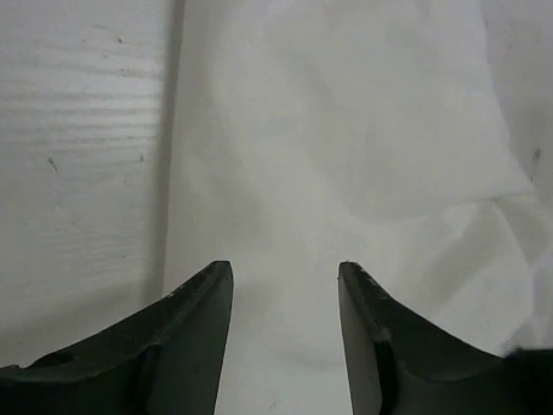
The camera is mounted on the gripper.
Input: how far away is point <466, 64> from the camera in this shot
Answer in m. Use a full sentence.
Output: In this image, the depth of point <466, 64> is roughly 0.279 meters.
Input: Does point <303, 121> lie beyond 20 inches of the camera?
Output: no
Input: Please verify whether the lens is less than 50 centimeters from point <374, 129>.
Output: yes
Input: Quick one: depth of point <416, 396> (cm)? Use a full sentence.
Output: From the lens, point <416, 396> is about 5.3 centimeters away.
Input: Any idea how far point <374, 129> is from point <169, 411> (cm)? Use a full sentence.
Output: Going straight from point <374, 129> to point <169, 411> covers 18.6 centimeters.
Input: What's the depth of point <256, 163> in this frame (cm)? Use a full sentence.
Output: From the lens, point <256, 163> is about 20.5 centimeters away.
